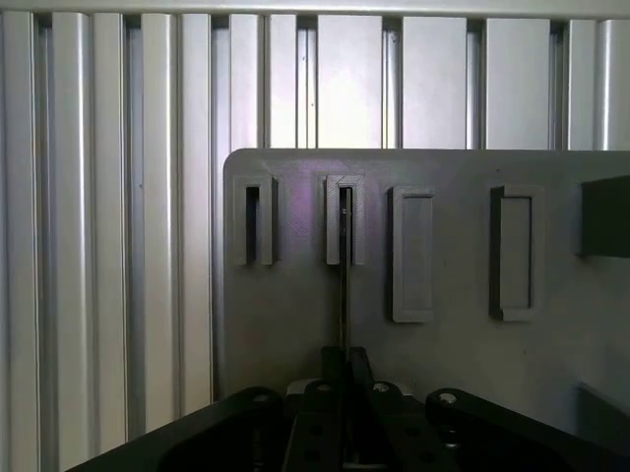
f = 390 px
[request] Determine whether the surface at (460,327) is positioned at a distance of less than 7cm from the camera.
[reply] no
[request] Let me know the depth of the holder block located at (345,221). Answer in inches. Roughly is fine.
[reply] 6
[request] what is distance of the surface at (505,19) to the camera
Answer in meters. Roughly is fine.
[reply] 0.18
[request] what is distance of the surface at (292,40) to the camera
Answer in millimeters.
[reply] 178
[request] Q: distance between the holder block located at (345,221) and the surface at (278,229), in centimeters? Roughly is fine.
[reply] 3
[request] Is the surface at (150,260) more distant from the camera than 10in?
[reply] no
